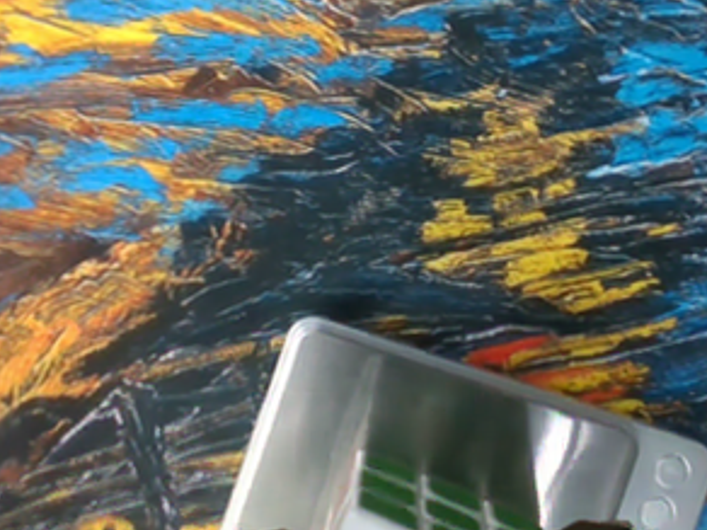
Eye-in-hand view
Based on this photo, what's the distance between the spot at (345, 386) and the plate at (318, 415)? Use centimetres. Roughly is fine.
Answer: 1
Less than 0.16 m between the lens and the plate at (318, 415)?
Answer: Nope
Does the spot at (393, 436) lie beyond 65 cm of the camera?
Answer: Nope
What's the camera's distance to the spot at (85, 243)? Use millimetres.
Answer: 315
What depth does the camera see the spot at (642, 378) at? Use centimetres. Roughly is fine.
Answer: 31
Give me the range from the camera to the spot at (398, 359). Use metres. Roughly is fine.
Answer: 0.30
